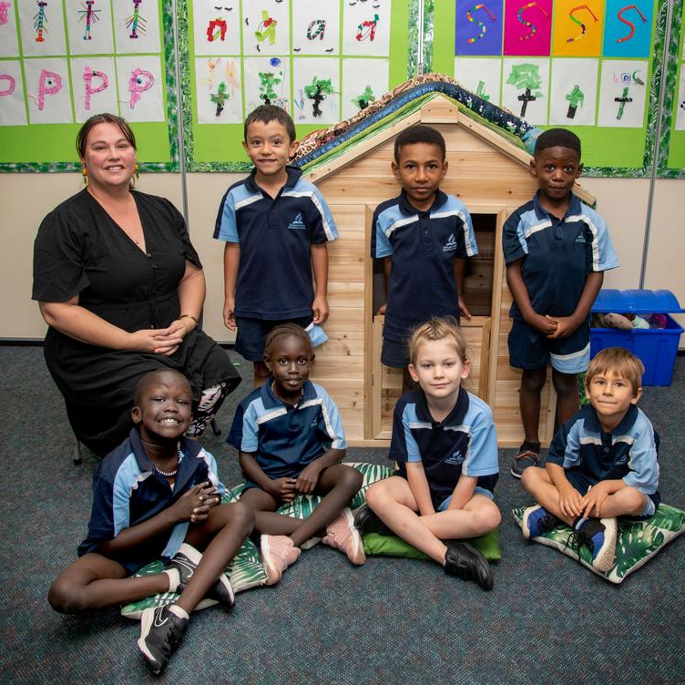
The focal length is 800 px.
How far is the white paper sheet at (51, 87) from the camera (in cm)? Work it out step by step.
Edges: (45, 58), (50, 123)
True size: about 35.5 cm
Size in the image = sqrt((50 - 45)^2 + (123 - 58)^2) = 65 px
Depth = focal length * true size / size in the image = 800 * 35.5 / 65 = 436.9 cm
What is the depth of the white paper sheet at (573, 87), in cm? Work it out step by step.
Edges: (573, 58), (573, 125)
True size: about 34.7 cm
Size in the image = 125 - 58 = 67 px
Depth = focal length * true size / size in the image = 800 * 34.7 / 67 = 414.3 cm
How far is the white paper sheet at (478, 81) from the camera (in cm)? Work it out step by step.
Edges: (454, 77), (501, 77)
True size: about 24.4 cm
Size in the image = 501 - 454 = 47 px
Depth = focal length * true size / size in the image = 800 * 24.4 / 47 = 415.3 cm
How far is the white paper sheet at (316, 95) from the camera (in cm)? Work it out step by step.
Edges: (317, 57), (317, 124)
True size: about 35.1 cm
Size in the image = 124 - 57 = 67 px
Depth = focal length * true size / size in the image = 800 * 35.1 / 67 = 419.1 cm
